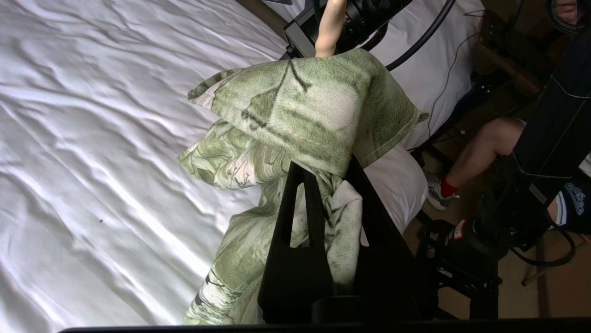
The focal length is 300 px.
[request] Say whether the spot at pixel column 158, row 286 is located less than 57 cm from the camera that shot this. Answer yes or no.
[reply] yes
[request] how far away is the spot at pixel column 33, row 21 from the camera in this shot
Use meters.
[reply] 0.470
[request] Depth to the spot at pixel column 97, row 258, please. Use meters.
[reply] 0.332
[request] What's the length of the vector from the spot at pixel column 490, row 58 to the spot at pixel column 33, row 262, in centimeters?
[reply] 111.3
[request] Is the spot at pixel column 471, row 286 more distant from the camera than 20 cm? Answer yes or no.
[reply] yes
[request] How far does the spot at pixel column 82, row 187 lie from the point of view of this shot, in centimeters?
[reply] 36.7
